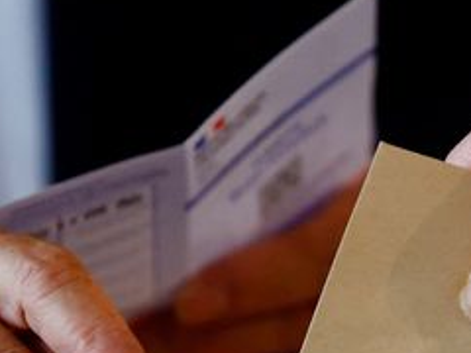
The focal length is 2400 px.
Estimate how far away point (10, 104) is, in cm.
97.2
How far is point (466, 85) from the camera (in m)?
1.00
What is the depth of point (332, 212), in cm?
83.7
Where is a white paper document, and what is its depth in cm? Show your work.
Position in the image: (222, 169)
Edge pixels: (81, 259), (375, 67)
Size in pixels = sqrt((375 - 81)^2 + (259 - 67)^2) = 351 px
Actual size ≈ 11.0 cm
Distance = focal length * actual size / size in pixels = 2400 * 11.0 / 351 = 75.2 cm
